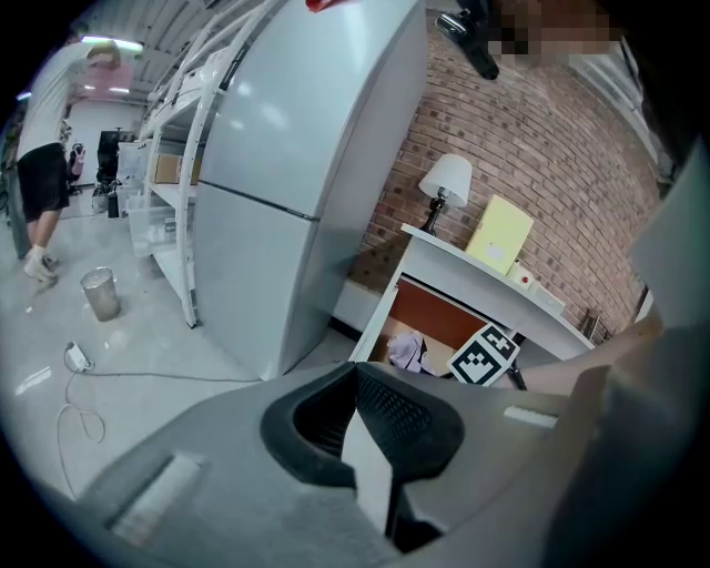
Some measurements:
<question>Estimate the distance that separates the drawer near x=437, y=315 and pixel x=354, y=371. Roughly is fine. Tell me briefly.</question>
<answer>roughly 13 inches</answer>
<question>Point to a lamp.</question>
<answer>x=449, y=179</answer>
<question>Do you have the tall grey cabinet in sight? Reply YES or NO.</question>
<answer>YES</answer>
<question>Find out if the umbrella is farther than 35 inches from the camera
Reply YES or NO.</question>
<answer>No umbrella in view, so I can't say.</answer>
